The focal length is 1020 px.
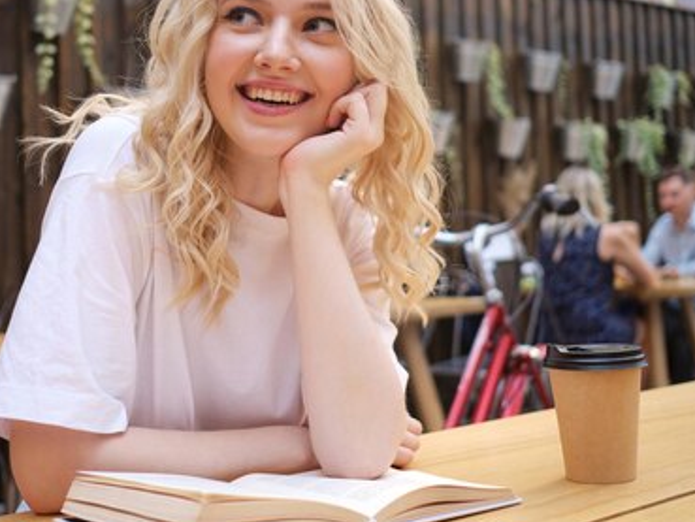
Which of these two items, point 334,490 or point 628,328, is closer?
point 334,490

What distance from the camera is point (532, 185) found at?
20.9 feet

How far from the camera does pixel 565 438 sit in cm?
112

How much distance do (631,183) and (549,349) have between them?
627cm

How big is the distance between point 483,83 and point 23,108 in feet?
9.72

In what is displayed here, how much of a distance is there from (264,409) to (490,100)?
200 inches

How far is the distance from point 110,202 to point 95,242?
62 mm

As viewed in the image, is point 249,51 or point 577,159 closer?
point 249,51

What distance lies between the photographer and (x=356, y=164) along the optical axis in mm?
1492

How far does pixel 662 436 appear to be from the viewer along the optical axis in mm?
1337

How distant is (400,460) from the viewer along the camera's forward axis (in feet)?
4.16

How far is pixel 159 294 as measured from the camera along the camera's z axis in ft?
4.26

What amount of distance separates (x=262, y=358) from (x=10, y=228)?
10.6 ft

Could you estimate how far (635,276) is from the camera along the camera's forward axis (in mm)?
4687

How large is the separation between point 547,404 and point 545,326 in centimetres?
96

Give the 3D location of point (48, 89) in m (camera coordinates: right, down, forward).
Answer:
(-1.34, -0.77, 4.46)

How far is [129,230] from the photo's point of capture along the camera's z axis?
4.13 feet

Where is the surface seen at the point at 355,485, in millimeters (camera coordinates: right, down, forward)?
(7, 226, 1040)

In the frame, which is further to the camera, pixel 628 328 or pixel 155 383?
pixel 628 328

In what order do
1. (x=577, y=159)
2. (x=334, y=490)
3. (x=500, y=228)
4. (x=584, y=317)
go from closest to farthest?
1. (x=334, y=490)
2. (x=500, y=228)
3. (x=584, y=317)
4. (x=577, y=159)

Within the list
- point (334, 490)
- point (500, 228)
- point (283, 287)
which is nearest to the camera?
point (334, 490)

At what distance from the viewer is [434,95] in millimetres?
5978

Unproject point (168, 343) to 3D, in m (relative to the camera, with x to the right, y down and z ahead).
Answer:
(-0.23, 0.11, 1.31)
